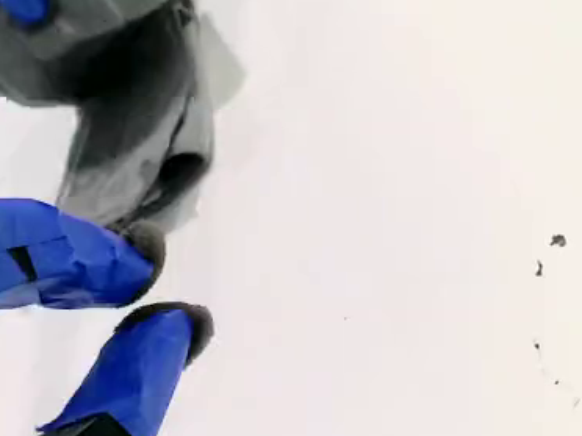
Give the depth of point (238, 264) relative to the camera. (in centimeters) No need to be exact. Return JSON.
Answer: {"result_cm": 30}
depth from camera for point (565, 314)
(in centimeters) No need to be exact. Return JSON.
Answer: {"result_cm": 19}
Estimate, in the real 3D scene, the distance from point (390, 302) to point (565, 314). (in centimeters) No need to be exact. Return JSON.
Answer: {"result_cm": 6}
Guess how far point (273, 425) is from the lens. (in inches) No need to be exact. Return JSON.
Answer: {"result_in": 9}
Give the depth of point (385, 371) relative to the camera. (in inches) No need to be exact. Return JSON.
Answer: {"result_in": 9}
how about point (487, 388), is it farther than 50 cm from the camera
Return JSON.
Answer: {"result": false}
